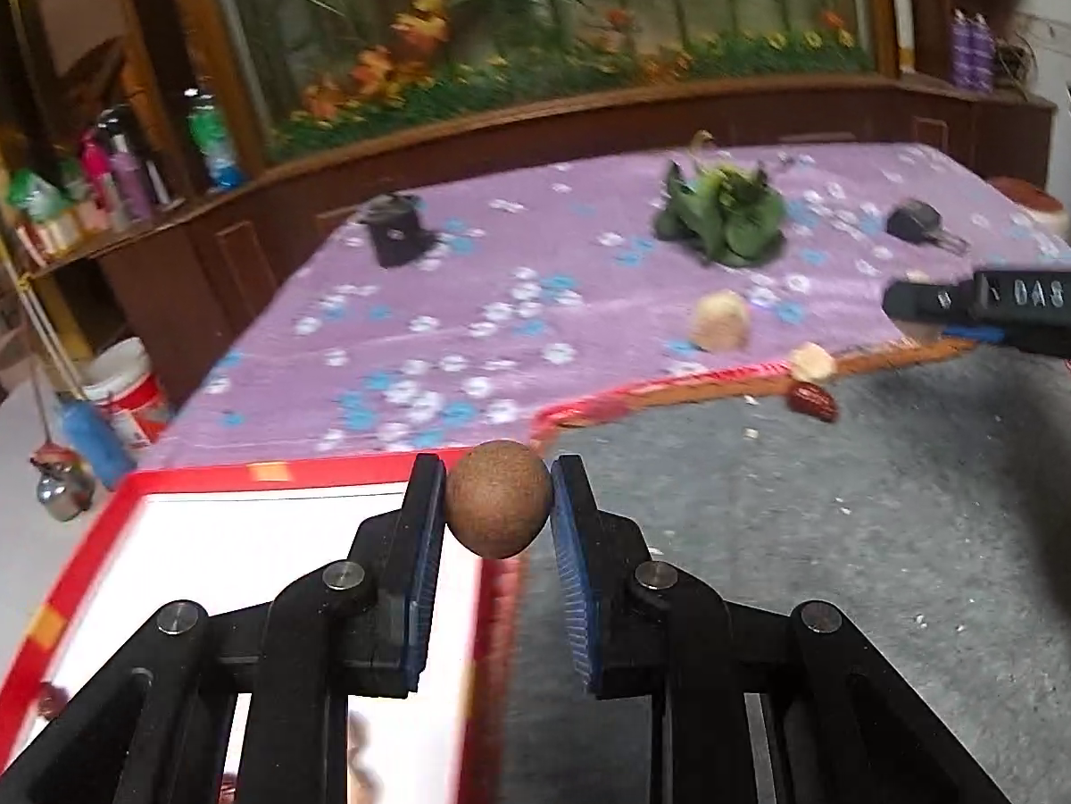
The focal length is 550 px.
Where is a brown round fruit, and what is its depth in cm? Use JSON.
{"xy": [499, 486], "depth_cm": 10.4}
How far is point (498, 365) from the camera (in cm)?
38.1
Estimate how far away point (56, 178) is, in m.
1.469
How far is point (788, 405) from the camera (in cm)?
27.5
